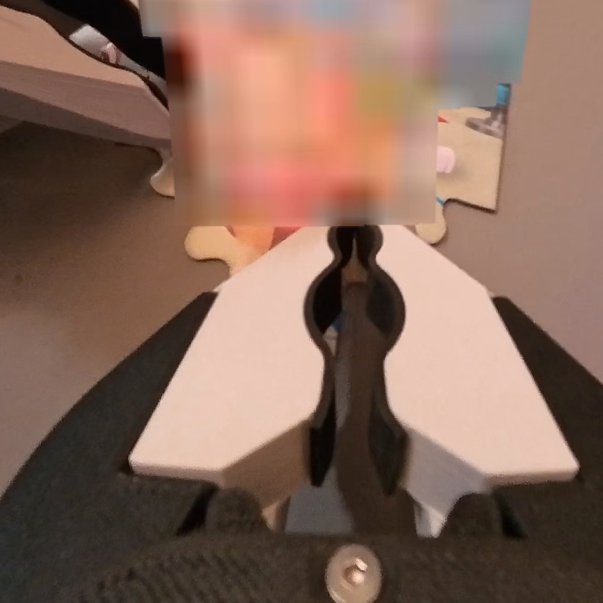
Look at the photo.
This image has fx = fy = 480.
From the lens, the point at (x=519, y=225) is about 16 centimetres away.
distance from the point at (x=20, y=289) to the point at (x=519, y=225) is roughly 17 centimetres
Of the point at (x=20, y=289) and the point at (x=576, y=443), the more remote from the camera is the point at (x=20, y=289).
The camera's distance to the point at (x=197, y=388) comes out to 8 centimetres.
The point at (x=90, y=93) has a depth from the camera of 13 centimetres.
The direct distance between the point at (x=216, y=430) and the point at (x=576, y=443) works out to 5 centimetres.
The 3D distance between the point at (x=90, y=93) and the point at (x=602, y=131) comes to 17 centimetres.
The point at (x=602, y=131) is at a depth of 16 centimetres.
